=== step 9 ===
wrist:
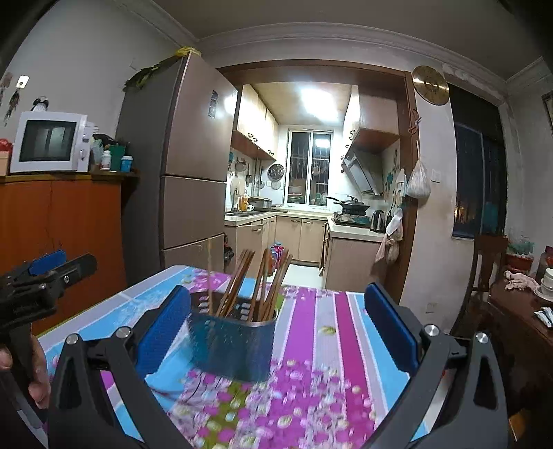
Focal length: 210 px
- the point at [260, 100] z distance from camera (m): 2.37
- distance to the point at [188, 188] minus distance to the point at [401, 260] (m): -0.31
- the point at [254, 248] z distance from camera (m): 2.09
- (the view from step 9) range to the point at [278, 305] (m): 0.58
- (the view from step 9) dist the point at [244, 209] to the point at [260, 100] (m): 1.56
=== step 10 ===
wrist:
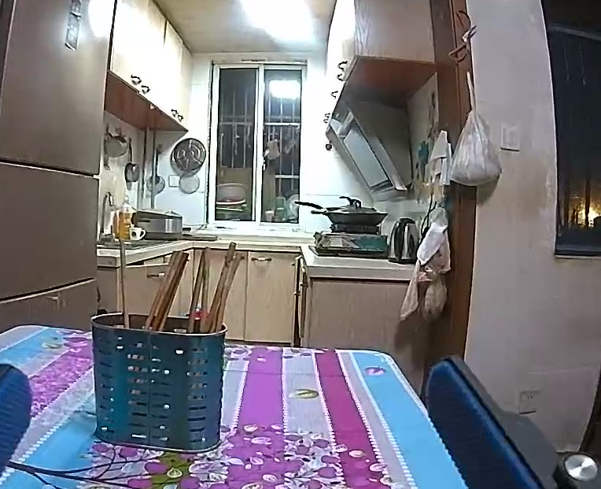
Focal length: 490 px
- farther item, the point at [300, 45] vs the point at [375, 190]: point at [300, 45]
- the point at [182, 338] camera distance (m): 0.47
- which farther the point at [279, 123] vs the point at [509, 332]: point at [279, 123]
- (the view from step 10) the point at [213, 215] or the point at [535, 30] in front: point at [535, 30]
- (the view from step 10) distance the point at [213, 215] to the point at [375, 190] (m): 1.48
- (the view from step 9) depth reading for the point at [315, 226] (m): 3.10
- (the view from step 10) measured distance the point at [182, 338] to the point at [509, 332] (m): 1.52
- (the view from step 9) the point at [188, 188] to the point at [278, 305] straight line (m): 0.75
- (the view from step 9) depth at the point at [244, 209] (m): 3.06
